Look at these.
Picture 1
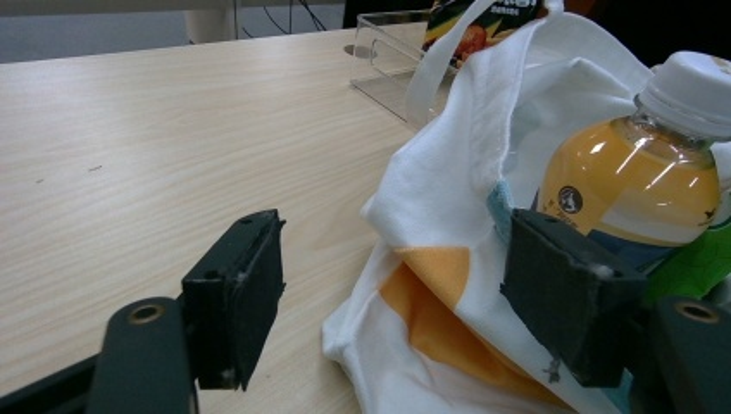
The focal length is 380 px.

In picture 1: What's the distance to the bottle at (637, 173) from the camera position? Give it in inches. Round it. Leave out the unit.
5
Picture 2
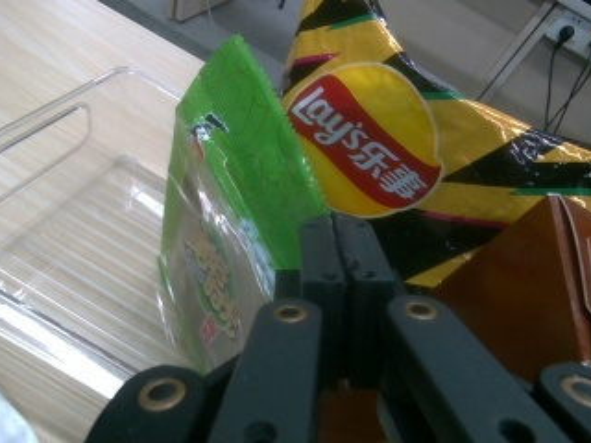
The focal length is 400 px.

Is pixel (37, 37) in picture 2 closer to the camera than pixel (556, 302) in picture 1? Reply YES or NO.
NO
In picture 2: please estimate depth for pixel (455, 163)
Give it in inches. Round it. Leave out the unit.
5
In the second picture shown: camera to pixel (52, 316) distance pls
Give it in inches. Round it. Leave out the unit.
9
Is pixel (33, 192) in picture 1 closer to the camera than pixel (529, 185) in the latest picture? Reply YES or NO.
NO
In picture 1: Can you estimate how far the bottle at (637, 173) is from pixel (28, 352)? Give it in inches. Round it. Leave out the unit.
11
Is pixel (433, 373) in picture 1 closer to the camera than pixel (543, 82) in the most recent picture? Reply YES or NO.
YES
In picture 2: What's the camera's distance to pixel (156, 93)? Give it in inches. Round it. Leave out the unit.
10
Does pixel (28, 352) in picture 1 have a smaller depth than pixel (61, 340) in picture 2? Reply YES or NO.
YES
